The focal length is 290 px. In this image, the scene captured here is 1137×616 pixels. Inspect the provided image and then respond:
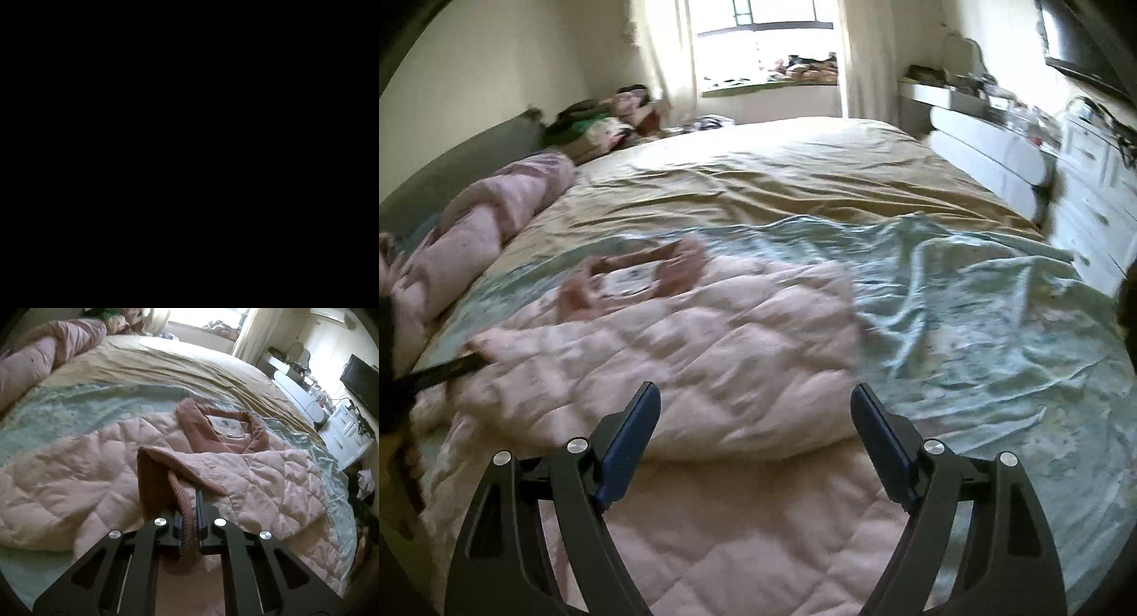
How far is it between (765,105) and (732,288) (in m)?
2.58

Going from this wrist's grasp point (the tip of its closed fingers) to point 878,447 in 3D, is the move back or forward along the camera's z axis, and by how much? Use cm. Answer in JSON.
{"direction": "back", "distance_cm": 4.5}

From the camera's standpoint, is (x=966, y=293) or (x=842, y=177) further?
(x=842, y=177)

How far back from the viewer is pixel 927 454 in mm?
66

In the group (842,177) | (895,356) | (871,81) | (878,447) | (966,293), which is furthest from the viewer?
(871,81)

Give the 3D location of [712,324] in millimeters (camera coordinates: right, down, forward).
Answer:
(-38, 11, 253)

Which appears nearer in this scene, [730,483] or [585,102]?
[730,483]

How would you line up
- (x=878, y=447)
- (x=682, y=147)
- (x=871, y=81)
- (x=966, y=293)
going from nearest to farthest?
(x=878, y=447) < (x=966, y=293) < (x=682, y=147) < (x=871, y=81)

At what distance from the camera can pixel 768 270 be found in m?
0.35

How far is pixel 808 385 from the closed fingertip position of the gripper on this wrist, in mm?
87

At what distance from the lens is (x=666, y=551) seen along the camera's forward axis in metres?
0.14

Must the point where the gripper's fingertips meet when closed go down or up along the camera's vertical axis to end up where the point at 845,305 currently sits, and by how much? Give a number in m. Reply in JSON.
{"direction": "up", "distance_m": 0.043}

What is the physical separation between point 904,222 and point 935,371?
237mm

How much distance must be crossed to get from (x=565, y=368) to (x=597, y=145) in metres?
1.90

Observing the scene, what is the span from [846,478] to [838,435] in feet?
0.11

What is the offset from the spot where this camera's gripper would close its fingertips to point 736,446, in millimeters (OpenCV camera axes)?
(-14, 52, 47)

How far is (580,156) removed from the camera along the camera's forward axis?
1.48 m

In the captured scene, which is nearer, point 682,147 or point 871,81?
point 682,147

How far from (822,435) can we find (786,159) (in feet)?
2.50

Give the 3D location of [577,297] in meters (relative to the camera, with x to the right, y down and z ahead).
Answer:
(-0.254, -0.021, 0.358)

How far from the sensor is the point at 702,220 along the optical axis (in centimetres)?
53.0

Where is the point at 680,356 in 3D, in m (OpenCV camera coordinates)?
(-0.060, 0.036, 0.223)

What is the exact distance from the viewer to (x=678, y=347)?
0.762 feet

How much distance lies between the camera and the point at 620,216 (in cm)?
63.5

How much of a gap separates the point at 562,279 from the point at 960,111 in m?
2.19

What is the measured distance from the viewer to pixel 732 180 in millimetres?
651

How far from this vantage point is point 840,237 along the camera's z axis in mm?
410
